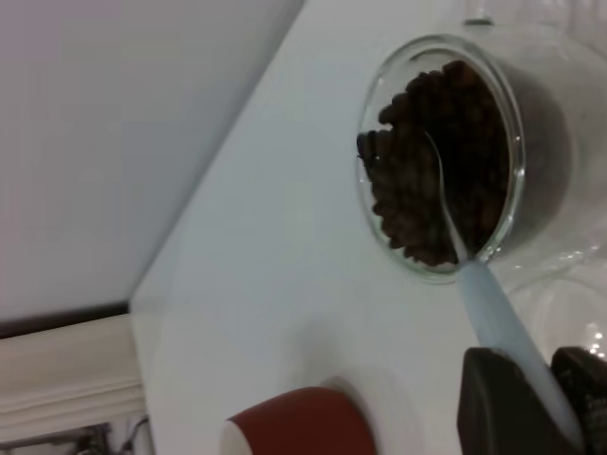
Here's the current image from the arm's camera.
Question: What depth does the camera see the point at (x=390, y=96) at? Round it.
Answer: I'd say 23 cm.

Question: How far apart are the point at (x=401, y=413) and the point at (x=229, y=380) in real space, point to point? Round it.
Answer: 30 cm or so.

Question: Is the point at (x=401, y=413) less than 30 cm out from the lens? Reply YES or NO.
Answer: NO

